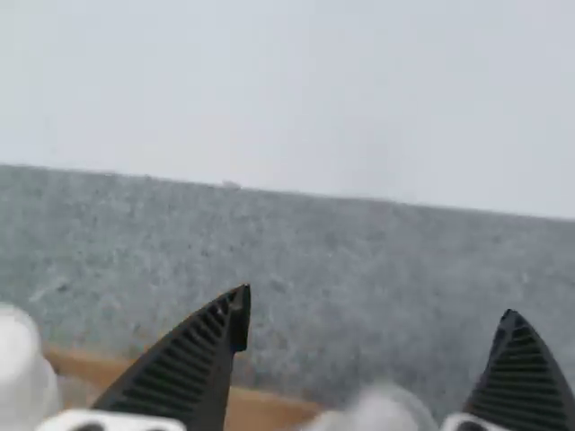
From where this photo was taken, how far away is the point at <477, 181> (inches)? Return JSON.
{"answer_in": 14.1}

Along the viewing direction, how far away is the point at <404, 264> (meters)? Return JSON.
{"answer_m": 0.319}

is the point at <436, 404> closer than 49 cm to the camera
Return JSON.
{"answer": true}

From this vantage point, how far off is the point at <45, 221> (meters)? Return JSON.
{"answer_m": 0.307}

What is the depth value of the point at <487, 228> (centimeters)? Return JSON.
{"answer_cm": 35.8}

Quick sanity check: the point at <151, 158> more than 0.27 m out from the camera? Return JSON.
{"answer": true}

